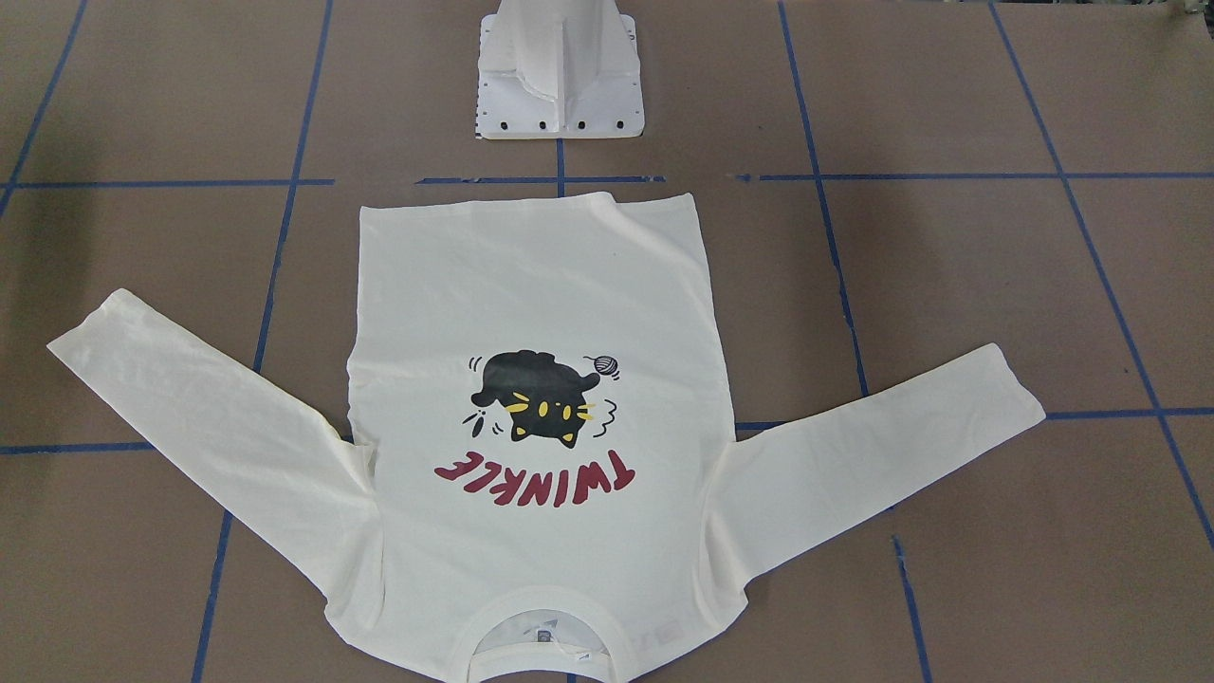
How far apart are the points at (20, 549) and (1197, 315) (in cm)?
156.9
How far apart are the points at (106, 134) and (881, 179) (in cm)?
119.5
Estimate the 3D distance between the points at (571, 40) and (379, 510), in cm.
69.2
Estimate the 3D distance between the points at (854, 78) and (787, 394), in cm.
60.5
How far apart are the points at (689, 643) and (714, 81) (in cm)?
86.8
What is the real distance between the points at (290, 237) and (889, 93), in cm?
98.4
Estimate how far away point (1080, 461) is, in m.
0.846
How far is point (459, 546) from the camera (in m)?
0.769
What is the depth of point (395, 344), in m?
0.870
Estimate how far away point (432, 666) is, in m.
0.709
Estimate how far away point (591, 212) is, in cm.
96.7
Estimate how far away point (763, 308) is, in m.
0.924
